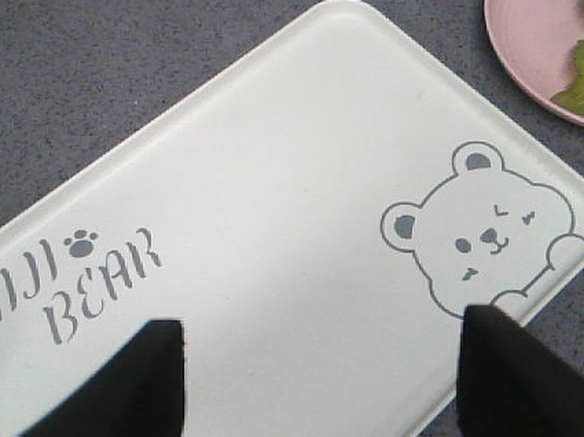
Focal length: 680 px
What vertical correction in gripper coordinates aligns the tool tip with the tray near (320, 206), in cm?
The gripper should go 10.2 cm down.
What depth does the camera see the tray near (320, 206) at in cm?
The tray near (320, 206) sits about 44.0 cm away.
